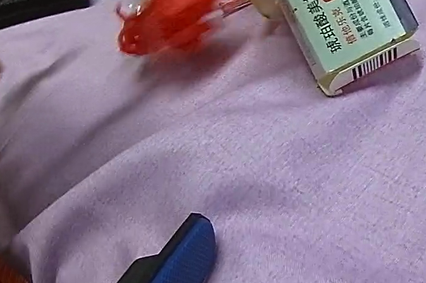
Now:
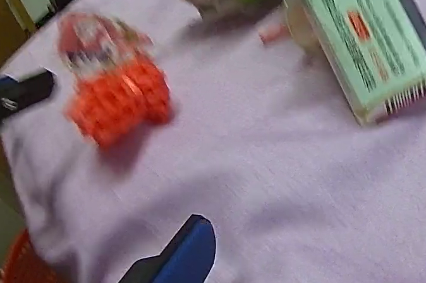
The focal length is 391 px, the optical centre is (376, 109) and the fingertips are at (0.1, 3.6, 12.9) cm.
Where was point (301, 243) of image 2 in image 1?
[260, 230]
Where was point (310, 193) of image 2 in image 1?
[268, 172]
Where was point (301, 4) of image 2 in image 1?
out of view
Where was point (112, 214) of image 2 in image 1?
[59, 200]
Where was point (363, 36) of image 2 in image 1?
out of view
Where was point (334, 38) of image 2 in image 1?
[294, 0]
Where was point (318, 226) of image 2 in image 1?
[278, 210]
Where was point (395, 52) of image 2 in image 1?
[363, 14]
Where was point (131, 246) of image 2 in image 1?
[80, 234]
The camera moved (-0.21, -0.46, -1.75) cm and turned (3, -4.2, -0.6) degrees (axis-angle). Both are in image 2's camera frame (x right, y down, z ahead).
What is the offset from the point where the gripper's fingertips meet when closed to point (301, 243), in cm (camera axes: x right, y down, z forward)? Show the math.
Match in image 1: (260, 230)
Lens distortion: too large to triangulate
Estimated depth ≈ 13.6 cm
Right of the camera ≈ -2.7 cm
Down from the camera ≈ 5.0 cm
Offset = (right, down, depth) - fingertips = (-2.7, 5.0, 13.6) - (0.1, 3.6, 12.9) = (-2.8, 1.4, 0.7) cm
Would the fingertips close on that exact spot? maybe
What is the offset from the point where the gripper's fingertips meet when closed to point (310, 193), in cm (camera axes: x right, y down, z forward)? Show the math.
Match in image 1: (268, 172)
Lens distortion: too large to triangulate
Estimated depth ≈ 15.4 cm
Right of the camera = (x - centre x) * depth / focal length = (310 - 376) * 15.4 / 391 = -2.6 cm
Down from the camera = (y - centre y) * depth / focal length = (193 - 109) * 15.4 / 391 = 3.3 cm
Offset = (right, down, depth) - fingertips = (-2.6, 3.3, 15.4) - (0.1, 3.6, 12.9) = (-2.7, -0.3, 2.5) cm
Would the fingertips close on that exact spot? no
